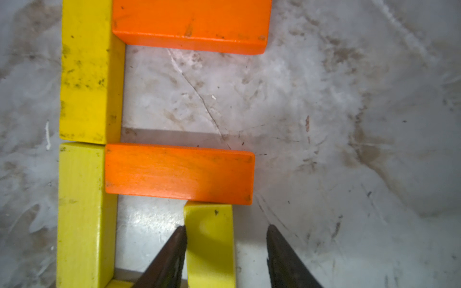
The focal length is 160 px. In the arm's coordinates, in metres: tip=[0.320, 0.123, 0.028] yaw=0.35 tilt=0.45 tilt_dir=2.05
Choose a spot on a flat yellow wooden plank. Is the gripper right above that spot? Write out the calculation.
Flat yellow wooden plank: pixel (210, 249)
Spot straight below the gripper: (228, 235)
Offset right in the picture ≈ -0.010 m
Offset up in the picture ≈ -0.007 m
Picture right, in the arm's axes = (cos(yaw), sin(yaw)) = (cos(0.35), sin(0.35)) = (0.939, 0.343)
Picture up, in the arm's axes = (-sin(yaw), cos(yaw)) = (-0.343, 0.939)
Move = offset right × picture right + offset up × picture up = -0.010 × (0.939, 0.343) + (-0.007) × (-0.343, 0.939) = (-0.007, -0.010) m
Goal = tip + move = (0.320, 0.123) + (-0.007, -0.010) = (0.313, 0.113) m
Length of the move = √((-0.007)² + (-0.010)²) = 0.012 m
Lined up (within 0.02 m)? 0.012 < 0.02, so yes
